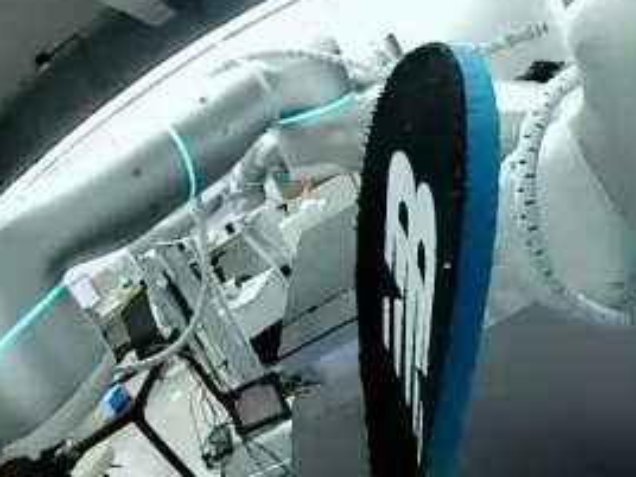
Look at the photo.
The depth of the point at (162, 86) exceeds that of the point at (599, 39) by 4.54 m.
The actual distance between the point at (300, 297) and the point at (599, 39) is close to 1.56 m.
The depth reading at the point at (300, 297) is 1.66 m.
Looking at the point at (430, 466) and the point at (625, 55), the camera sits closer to the point at (430, 466).
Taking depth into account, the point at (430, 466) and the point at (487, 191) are 0.05 m apart.
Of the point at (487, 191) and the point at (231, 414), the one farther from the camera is the point at (231, 414).
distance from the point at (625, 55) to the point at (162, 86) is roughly 5.06 m
